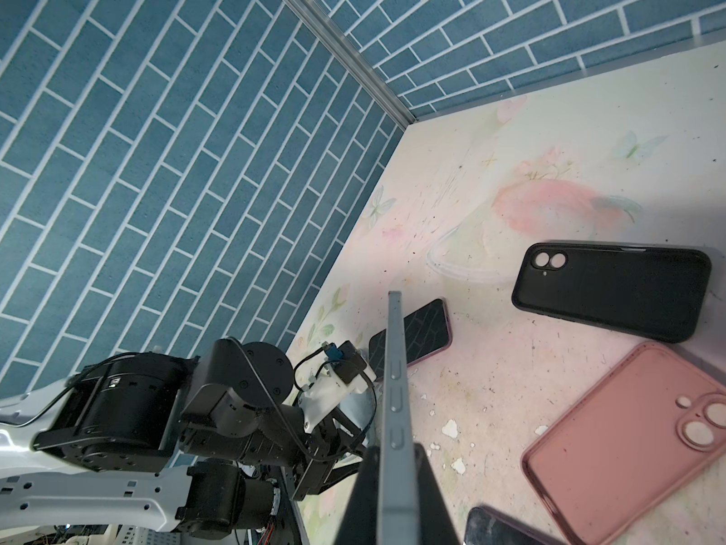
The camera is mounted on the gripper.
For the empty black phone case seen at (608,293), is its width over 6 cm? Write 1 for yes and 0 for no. 1
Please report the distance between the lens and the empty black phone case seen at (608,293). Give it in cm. 28.4
